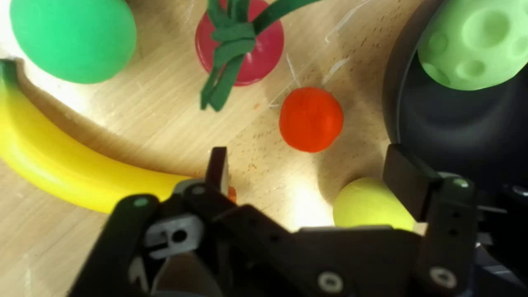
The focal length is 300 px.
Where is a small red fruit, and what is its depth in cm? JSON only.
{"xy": [311, 120], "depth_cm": 17.5}
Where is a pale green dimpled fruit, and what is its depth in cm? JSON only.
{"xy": [478, 45], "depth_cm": 16.9}
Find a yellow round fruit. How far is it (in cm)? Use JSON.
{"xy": [367, 206], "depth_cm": 21.9}
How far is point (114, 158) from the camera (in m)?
0.234
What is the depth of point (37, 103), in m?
0.214
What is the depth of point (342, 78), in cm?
22.7
